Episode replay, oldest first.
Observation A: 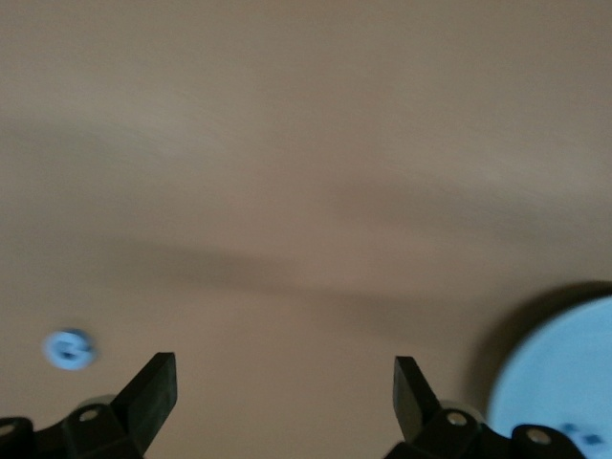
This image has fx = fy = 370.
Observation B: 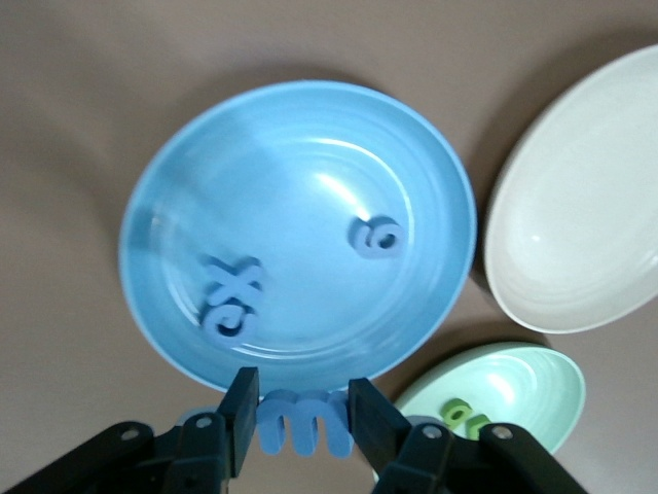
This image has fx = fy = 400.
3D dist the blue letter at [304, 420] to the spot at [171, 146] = 126 millimeters
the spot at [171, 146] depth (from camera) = 173 millimeters
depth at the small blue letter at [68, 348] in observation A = 293 millimeters
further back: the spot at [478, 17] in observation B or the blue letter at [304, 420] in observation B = the spot at [478, 17] in observation B
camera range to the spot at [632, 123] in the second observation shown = 254 millimeters
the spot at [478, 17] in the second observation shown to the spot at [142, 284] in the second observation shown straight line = 223 millimeters
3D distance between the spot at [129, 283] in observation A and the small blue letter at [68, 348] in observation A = 75 millimeters
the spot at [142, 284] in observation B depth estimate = 205 millimeters
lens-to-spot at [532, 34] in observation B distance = 216 millimeters
